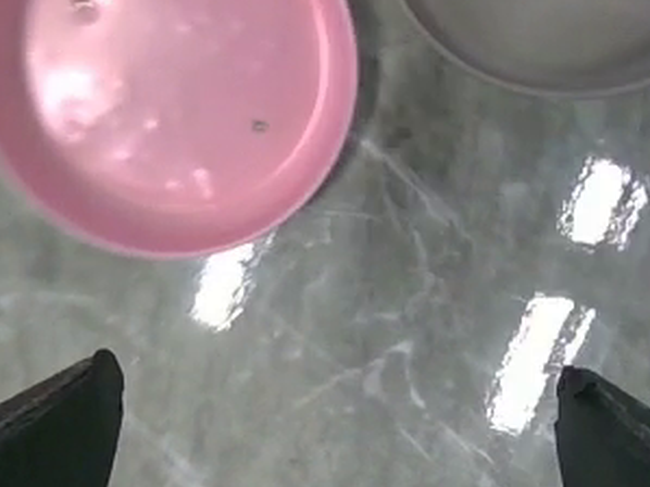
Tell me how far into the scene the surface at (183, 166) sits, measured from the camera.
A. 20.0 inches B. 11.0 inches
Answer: B
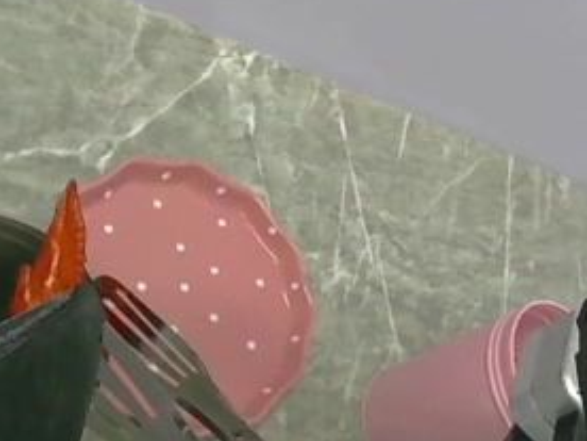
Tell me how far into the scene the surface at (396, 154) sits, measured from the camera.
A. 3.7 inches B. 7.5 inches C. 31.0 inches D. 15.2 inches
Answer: C
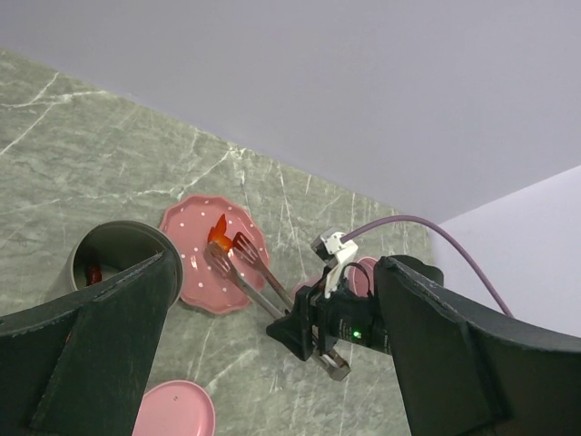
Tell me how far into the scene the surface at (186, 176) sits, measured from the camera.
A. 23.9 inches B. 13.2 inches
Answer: A
